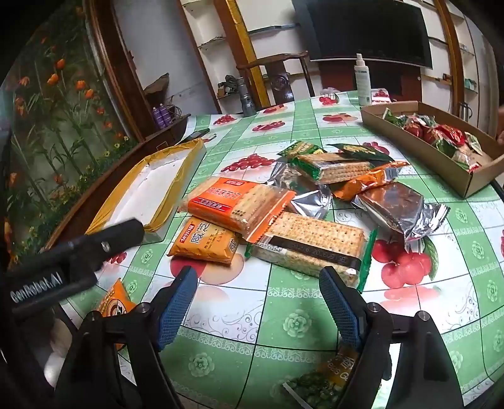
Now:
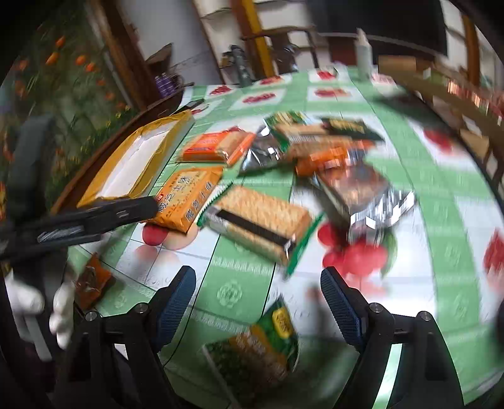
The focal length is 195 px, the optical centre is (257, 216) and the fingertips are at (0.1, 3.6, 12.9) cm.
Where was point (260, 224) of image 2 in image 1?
[322, 249]
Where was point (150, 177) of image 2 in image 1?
[171, 206]
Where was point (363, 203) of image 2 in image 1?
[410, 217]
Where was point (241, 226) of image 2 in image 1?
[302, 253]
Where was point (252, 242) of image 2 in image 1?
[317, 267]
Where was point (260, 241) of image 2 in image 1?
[326, 265]
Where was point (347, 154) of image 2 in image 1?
[384, 175]
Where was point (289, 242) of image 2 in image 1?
[355, 263]
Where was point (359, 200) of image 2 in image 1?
[406, 215]
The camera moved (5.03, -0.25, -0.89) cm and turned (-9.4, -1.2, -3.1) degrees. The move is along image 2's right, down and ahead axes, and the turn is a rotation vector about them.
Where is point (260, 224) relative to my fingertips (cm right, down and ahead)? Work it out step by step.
In image 1: (322, 249)
Lens distortion: small
Corrected for the turn = (322, 249) rotated by (9.4, 1.2, 3.1) degrees = (325, 220)
Shift in x = 325 - 260 = 65 px
Pixels from centre = 325 - 257 = 68 px
Depth = (focal length · move right - pixels from centre · move ahead) / shift = (195 · 5.03 - 68 · (-0.89)) / 65 = (980.85 - (-60.52)) / 65 = 1041.37 / 65 = 16.0 cm
Right of the camera = (x - centre x) · depth / focal length = (260 - 257) · 16.0 / 195 = 0.2 cm
Down from the camera = (y - centre y) · depth / focal length = (224 - 216) · 16.0 / 195 = 0.7 cm
From the fingertips = (right, down, depth) - fingertips = (0.2, 0.7, 16.0) - (0.1, 3.6, 12.9) = (0.1, -2.9, 3.1) cm
Is that point where the fingertips would close? no
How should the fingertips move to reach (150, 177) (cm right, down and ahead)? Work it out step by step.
In image 1: (171, 206)
Lens distortion: too large to triangulate
Depth by eye ≈ 27.0 cm
Right of the camera ≈ -16.9 cm
Down from the camera ≈ -6.1 cm
From the fingertips = (right, down, depth) - fingertips = (-16.9, -6.1, 27.0) - (0.1, 3.6, 12.9) = (-17.0, -9.7, 14.1) cm
Is that point where the fingertips would close? no
